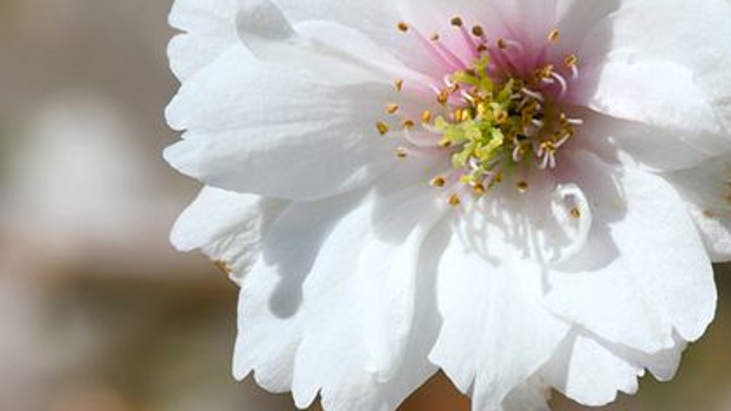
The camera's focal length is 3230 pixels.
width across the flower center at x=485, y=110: 1.2 centimetres.
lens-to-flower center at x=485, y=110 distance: 19.1 centimetres.
